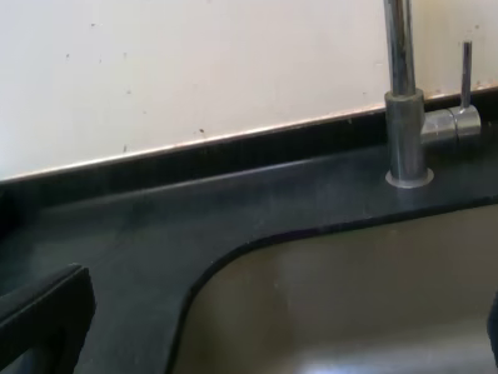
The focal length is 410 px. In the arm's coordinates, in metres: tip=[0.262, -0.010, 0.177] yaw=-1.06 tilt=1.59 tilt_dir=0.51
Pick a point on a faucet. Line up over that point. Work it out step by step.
Faucet: at (396, 49)
Spot straight below the gripper: below the picture
Offset right in the picture ≈ 0.085 m
Offset up in the picture ≈ 0.303 m
Picture right, in the arm's axes = (cos(yaw), sin(yaw)) = (cos(-1.06), sin(-1.06)) = (0.489, -0.872)
Picture up, in the arm's axes = (-sin(yaw), cos(yaw)) = (0.872, 0.489)
Move = offset right × picture right + offset up × picture up = 0.085 × (0.489, -0.872) + 0.303 × (0.872, 0.489) = (0.306, 0.074) m
Goal = tip + move = (0.262, -0.010) + (0.306, 0.074) = (0.568, 0.064) m
Distance to move = √(0.306² + 0.074²) = 0.315 m
Lined up to begin with (within 0.02 m)? 0.315 ≥ 0.02, so no
